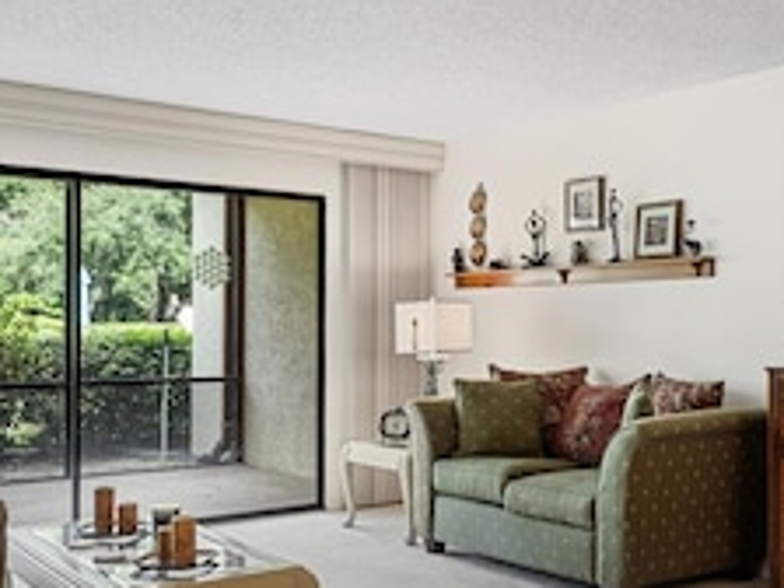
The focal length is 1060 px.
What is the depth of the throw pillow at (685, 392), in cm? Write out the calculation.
Edges: (647, 394), (724, 394)
Physical span ≈ 36.5 cm
Apparent span = 724 - 647 = 77 px
Depth = focal length * physical span / apparent span = 1060 * 36.5 / 77 = 502.5 cm
